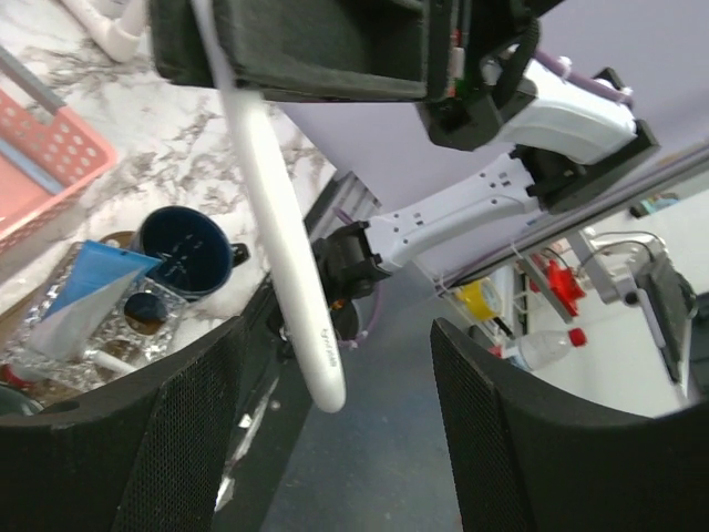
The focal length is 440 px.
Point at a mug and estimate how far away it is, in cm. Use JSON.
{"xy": [197, 255], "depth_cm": 44.1}
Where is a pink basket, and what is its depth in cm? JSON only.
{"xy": [64, 146], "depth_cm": 41.3}
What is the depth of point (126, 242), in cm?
44.1
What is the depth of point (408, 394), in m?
0.705
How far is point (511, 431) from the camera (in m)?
0.072
